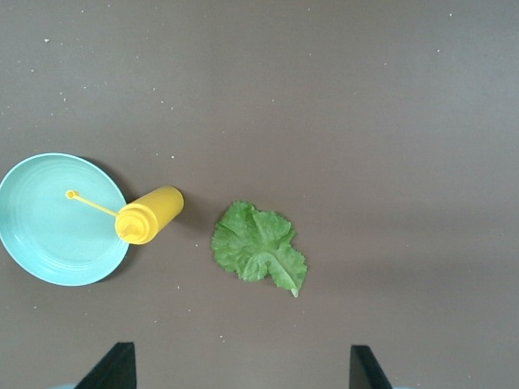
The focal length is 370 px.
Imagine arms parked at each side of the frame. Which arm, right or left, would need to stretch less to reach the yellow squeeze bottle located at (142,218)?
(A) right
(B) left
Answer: (B)
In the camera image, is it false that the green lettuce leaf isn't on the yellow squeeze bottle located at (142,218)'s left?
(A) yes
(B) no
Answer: (B)
